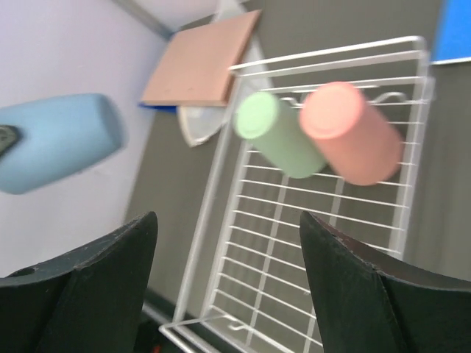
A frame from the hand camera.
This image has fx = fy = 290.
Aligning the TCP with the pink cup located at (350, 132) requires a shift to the right.
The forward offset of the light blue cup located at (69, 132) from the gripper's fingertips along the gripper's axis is 10.8 centimeters.
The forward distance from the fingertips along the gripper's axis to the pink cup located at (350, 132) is 12.3 centimeters.
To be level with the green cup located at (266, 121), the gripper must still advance 17.5 centimeters.
